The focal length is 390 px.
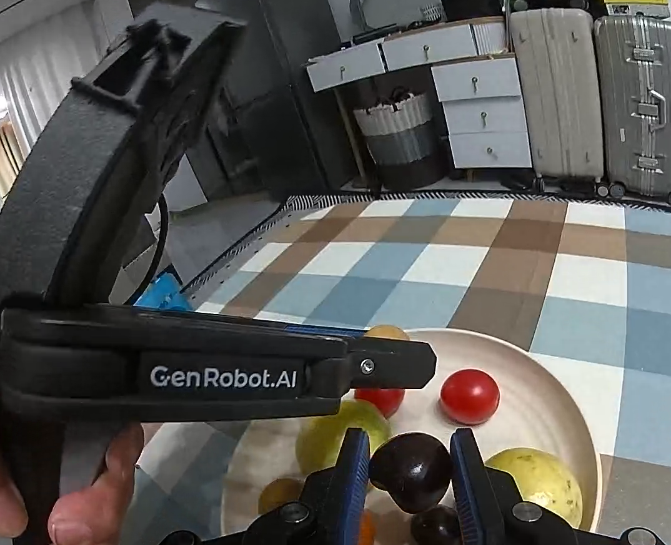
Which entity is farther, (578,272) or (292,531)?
(578,272)

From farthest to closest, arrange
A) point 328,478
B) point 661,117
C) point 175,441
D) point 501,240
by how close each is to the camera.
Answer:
point 661,117, point 501,240, point 175,441, point 328,478

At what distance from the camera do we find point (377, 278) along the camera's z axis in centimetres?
36.7

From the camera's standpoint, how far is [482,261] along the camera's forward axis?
1.100 feet

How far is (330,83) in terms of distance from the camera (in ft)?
6.226

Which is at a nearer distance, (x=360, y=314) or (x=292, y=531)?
(x=292, y=531)

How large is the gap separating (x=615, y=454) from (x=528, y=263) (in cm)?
19.6

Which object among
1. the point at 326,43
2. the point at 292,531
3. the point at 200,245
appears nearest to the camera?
the point at 292,531

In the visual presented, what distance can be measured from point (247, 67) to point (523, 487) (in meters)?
2.573

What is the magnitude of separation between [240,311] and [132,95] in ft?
1.133

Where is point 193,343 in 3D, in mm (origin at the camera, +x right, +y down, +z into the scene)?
(-30, 13, 75)

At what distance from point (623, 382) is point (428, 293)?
0.581ft

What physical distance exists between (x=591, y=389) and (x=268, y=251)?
43.1 cm

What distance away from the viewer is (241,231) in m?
2.496

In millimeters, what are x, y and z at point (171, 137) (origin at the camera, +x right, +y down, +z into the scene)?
(-46, -38, 95)

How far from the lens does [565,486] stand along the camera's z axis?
0.106 meters

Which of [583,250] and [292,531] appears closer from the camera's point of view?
[292,531]

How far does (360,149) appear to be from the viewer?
7.407ft

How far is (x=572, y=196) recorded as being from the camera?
1.426m

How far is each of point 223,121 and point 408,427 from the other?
10.220 ft

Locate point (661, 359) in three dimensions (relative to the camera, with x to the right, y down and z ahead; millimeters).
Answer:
(207, 47, 176)

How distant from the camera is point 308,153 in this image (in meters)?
2.339

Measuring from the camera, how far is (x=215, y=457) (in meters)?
0.245
